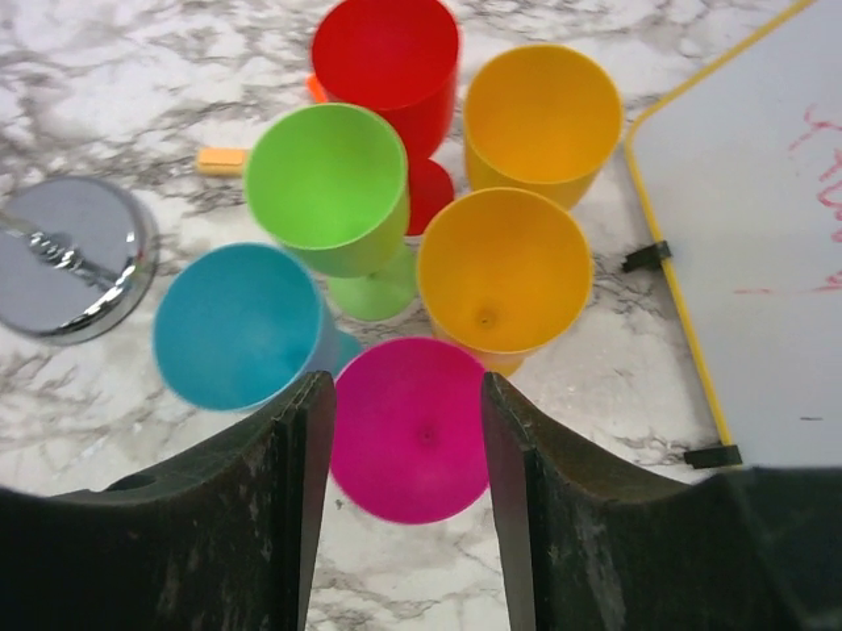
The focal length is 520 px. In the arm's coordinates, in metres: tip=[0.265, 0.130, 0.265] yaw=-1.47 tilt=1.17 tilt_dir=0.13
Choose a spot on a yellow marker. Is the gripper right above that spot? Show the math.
Yellow marker: pixel (215, 161)
Spot straight below the gripper: (437, 436)
Offset right in the picture ≈ -0.188 m
Offset up in the picture ≈ 0.236 m
Picture right, in the arm's axes = (cos(yaw), sin(yaw)) = (cos(-1.47), sin(-1.47)) = (0.101, -0.995)
Picture up, in the arm's axes = (-sin(yaw), cos(yaw)) = (0.995, 0.101)
Move = offset right × picture right + offset up × picture up = -0.188 × (0.101, -0.995) + 0.236 × (0.995, 0.101) = (0.216, 0.211) m
Target = tip + move = (0.265, 0.130) + (0.216, 0.211) = (0.481, 0.341) m
Length of the move = √(0.216² + 0.211²) = 0.302 m
Lined up (within 0.02 m)? 0.302 ≥ 0.02, so no
